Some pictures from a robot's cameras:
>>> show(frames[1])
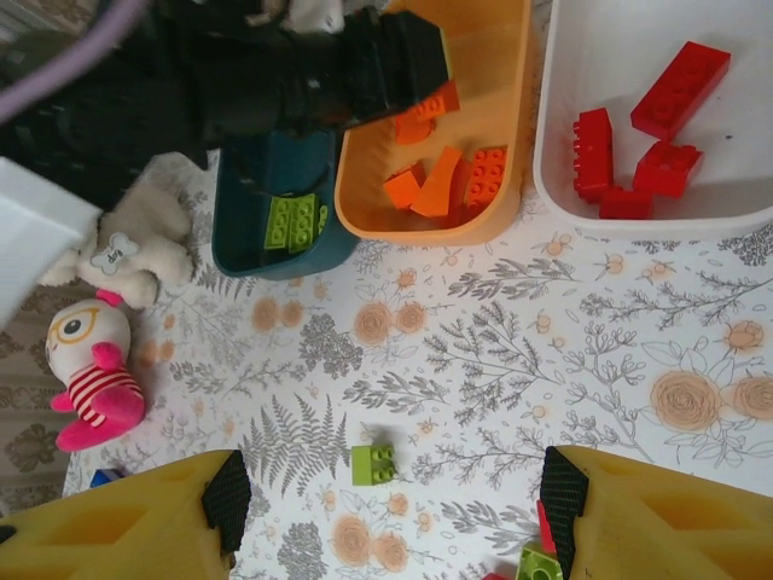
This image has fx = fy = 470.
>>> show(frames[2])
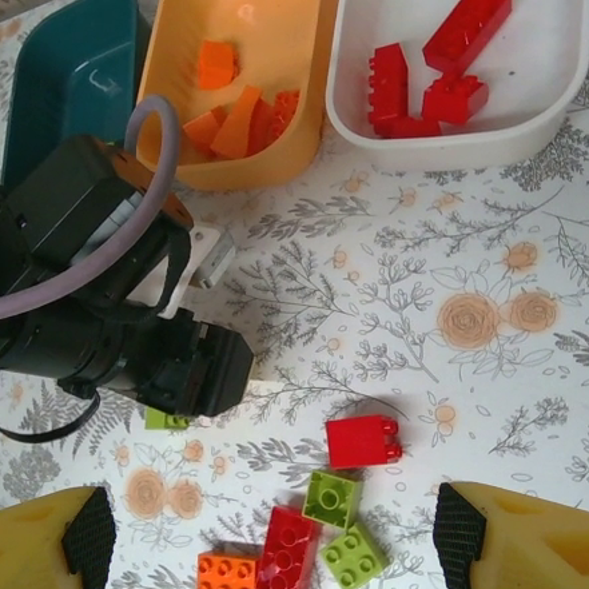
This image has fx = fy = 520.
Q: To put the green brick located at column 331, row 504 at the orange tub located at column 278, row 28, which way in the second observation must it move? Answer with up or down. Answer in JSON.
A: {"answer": "up"}
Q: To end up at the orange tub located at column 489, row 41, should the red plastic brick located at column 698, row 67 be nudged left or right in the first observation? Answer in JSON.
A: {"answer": "left"}
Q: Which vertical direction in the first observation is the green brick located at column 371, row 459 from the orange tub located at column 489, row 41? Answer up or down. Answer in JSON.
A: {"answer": "down"}
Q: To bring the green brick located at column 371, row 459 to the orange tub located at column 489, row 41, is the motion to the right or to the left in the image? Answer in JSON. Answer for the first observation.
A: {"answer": "right"}
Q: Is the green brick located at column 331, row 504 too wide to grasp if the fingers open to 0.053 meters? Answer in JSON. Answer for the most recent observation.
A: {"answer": false}
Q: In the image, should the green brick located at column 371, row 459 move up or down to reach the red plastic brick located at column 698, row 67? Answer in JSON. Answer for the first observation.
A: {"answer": "up"}
